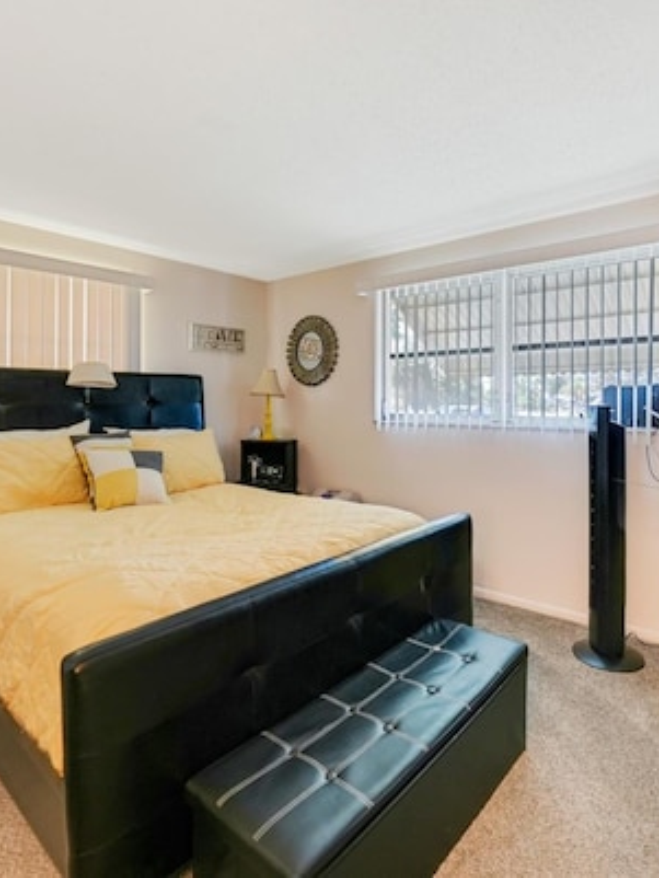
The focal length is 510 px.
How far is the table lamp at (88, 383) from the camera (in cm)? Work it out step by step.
Edge pixels: (69, 387), (108, 364)
Actual span: about 26.2 cm
Span in the image = sqrt((108 - 69)^2 + (387 - 364)^2) = 45 px
Depth = focal length * actual span / span in the image = 510 * 26.2 / 45 = 296.9 cm
